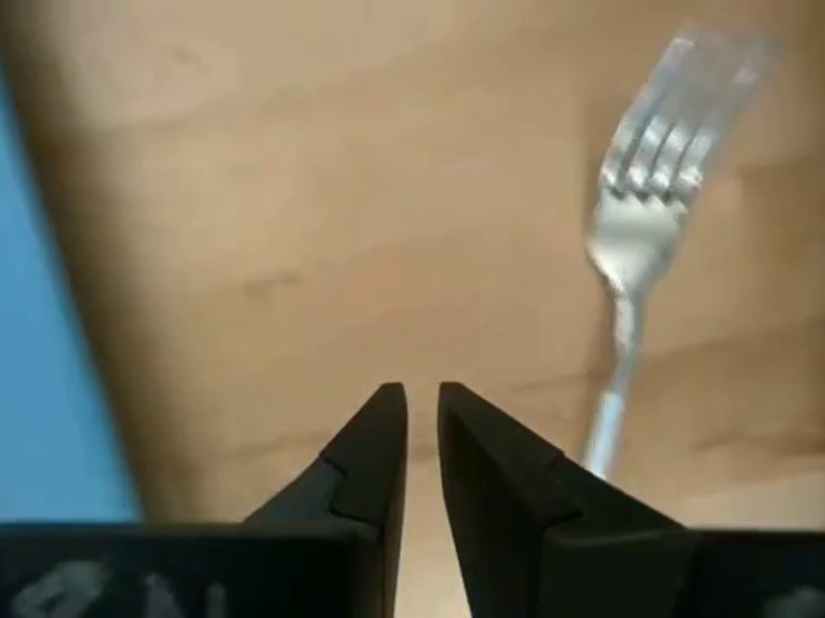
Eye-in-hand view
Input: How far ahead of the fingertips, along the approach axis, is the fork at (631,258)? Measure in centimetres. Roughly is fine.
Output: Estimated 4 centimetres.
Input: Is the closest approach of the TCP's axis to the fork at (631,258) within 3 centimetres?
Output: no
